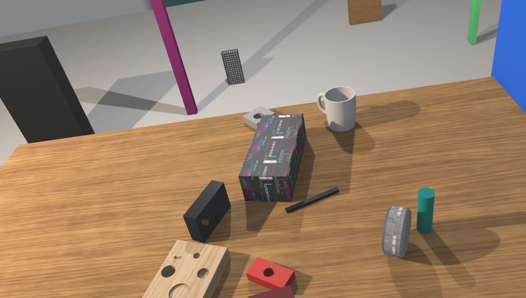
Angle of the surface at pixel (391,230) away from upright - 47 degrees
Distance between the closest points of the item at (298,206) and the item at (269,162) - 1.5 cm
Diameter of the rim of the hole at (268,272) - 1.9 cm
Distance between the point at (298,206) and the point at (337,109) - 28.0 cm
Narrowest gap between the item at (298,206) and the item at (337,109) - 20.8 cm
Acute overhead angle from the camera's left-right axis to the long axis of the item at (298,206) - 22 degrees
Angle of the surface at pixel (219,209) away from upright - 0 degrees
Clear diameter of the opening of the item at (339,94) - 7.0 cm
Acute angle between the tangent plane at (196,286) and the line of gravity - 90 degrees
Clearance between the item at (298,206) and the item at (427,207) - 17.3 cm
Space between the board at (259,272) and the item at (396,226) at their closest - 15.3 cm
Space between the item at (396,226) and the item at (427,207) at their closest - 1.4 cm
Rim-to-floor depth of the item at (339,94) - 8.1 cm
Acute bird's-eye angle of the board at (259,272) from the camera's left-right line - 32 degrees
